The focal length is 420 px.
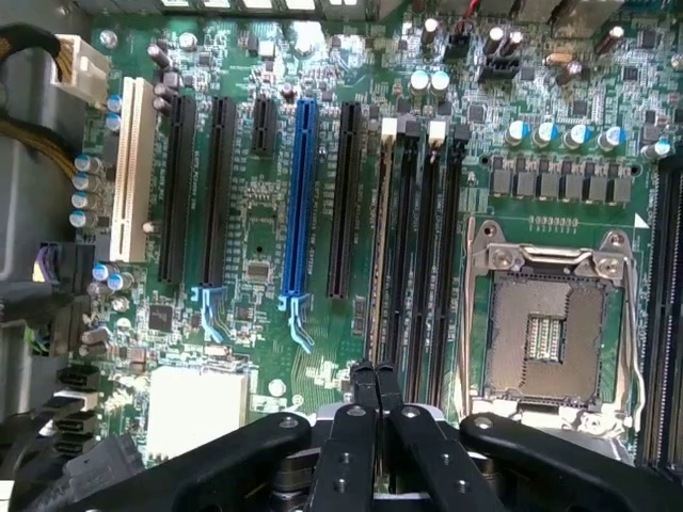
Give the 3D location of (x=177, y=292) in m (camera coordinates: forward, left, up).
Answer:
(0.206, 0.080, -0.016)

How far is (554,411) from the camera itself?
18.6 centimetres

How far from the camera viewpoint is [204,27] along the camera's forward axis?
0.20 m

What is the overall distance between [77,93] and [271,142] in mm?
94

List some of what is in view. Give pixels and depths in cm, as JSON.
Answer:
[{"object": "bare CPU socket", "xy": [543, 341], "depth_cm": 18.8}, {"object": "ram", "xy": [381, 245], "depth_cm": 19.3}]

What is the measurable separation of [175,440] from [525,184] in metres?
0.20

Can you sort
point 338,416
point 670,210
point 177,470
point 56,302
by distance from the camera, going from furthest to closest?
point 670,210
point 56,302
point 338,416
point 177,470

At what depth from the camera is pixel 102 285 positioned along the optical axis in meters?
0.20

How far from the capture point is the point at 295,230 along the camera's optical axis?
193 millimetres

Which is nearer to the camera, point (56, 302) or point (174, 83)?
point (56, 302)

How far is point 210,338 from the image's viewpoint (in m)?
0.20

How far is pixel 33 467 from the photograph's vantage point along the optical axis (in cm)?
19.6

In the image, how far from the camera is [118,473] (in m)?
0.16

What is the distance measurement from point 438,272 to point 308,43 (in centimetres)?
12.5

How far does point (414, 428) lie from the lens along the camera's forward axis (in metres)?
0.10

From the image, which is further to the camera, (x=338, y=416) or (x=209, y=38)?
(x=209, y=38)

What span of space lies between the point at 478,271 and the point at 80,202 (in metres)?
0.19

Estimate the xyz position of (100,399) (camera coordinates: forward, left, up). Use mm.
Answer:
(210, 121, -70)
